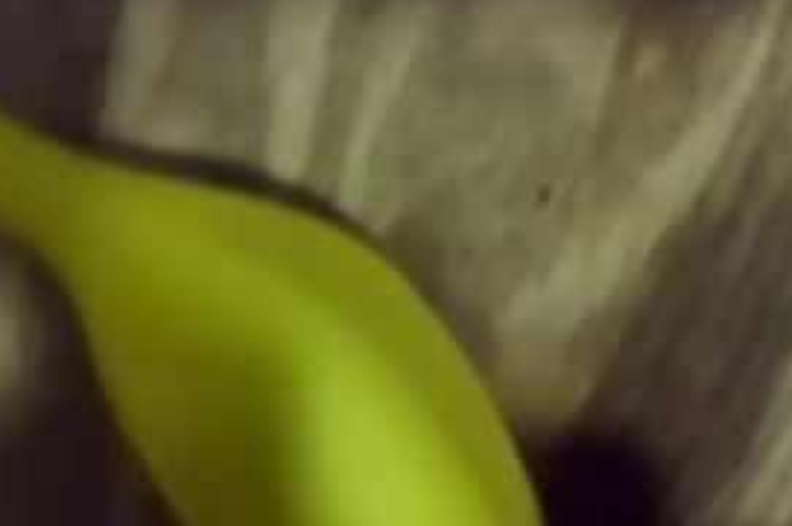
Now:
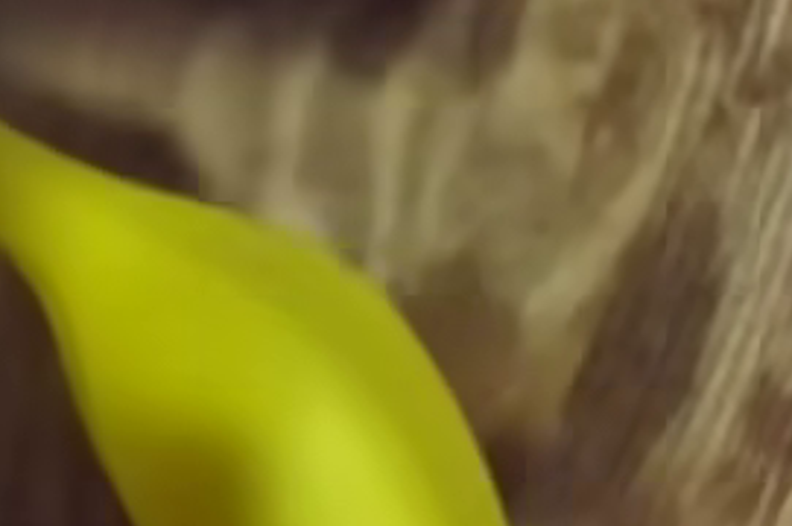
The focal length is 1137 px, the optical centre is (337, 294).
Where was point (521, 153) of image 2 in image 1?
[515, 74]
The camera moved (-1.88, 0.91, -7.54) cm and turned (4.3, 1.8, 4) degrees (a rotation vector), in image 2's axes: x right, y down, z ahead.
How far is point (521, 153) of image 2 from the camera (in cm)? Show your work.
Same point in image 1: (515, 74)
Lens distortion: small
With the camera's turn undone = (515, 74) rotated by (-4.3, -1.8, -4) degrees = (464, 152)
Parallax in x = 464 - 521 = -57 px
Pixels from centre = 464 - 337 = 127 px
Depth = (focal length · move right - pixels from centre · move ahead) / parallax = (1137 · (-1.88) - 127 · (-7.54)) / (-57) = (-2137.56 - (-957.58)) / (-57) = -1179.98 / (-57) = 20.7 cm
